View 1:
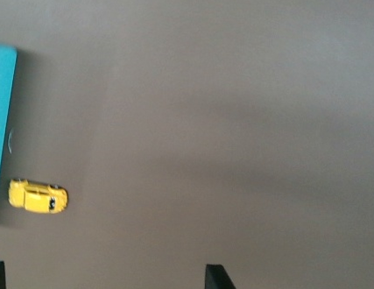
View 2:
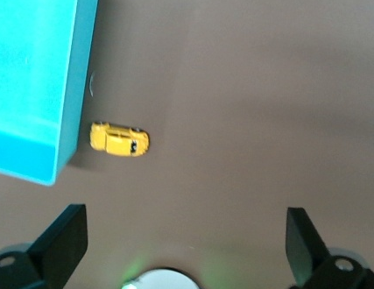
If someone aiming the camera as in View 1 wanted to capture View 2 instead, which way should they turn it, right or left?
left

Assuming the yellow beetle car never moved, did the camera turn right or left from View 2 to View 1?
right

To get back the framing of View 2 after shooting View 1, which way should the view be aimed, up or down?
down

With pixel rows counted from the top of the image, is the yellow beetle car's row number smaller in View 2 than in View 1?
yes

